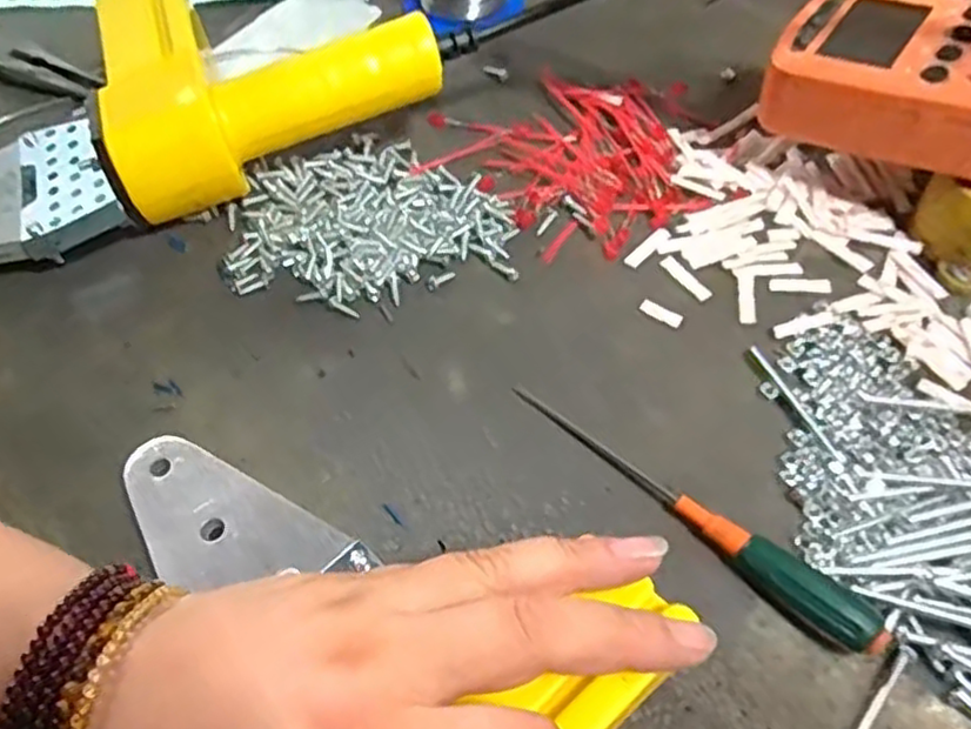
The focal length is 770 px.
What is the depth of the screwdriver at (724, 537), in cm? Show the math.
Edge pixels: (517, 394), (891, 635)
True size parallel to the image plane ≈ 16.0 cm
Size in pixels = √((891 − 517)² + (635 − 394)²) = 445 px
Distance = focal length × true size ÷ size in pixels = 770 × 16.0 ÷ 445 = 27.7 cm
